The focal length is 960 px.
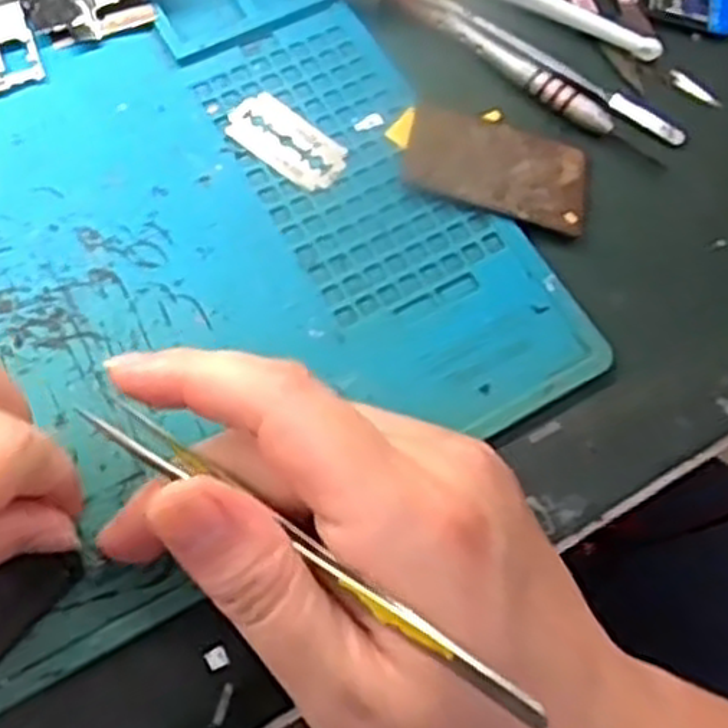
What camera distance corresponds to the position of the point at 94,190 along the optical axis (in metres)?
0.302

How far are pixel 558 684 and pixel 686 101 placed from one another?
21.9 cm

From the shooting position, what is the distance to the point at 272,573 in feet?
0.710

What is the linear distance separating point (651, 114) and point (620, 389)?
0.105 m

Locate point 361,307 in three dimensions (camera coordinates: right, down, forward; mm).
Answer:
(-2, -19, 308)

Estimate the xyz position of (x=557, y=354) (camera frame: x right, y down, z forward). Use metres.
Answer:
(0.057, -0.005, 0.311)

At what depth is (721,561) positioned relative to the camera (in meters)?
0.594

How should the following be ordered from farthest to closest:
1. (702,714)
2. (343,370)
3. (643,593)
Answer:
1. (643,593)
2. (343,370)
3. (702,714)

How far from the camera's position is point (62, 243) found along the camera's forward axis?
295 mm

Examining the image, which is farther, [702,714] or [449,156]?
[449,156]

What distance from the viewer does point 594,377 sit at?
314 mm

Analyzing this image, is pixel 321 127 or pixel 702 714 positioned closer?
pixel 702 714

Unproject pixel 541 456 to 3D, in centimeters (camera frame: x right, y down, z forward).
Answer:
(4.9, 2.5, 30.3)

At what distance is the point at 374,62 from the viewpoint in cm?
34.2

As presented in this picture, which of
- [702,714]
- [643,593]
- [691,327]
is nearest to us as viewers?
[702,714]

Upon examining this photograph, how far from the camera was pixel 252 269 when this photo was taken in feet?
1.000

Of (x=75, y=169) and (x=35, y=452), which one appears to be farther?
(x=75, y=169)

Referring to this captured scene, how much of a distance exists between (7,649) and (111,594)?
0.030 meters

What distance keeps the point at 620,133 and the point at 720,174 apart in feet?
0.119

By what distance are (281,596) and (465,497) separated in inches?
1.77

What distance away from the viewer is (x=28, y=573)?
256 millimetres

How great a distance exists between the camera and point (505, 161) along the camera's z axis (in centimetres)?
33.3

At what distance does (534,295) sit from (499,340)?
0.021 m
